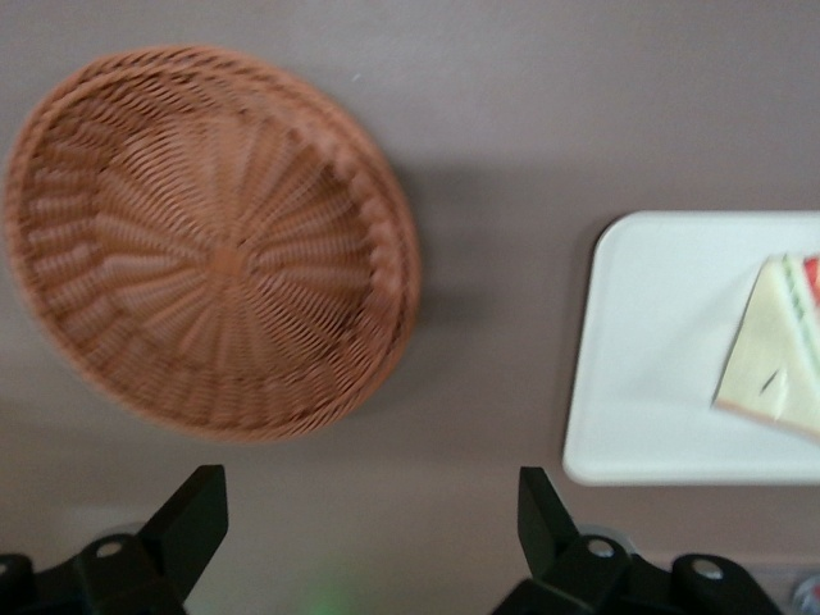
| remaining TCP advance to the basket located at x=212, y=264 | 24.7 centimetres. |
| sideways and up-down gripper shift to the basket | 14.8 centimetres left / 5.2 centimetres up. |
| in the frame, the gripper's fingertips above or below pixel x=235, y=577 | Above. |
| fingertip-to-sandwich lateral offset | 33.3 centimetres right. |
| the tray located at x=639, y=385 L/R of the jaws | Right. |
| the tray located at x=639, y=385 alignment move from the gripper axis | 22.1 centimetres right / 6.0 centimetres down. |
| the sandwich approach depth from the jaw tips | 27.6 centimetres. |
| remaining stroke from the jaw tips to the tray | 28.2 centimetres. |
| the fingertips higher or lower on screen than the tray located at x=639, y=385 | Lower. |
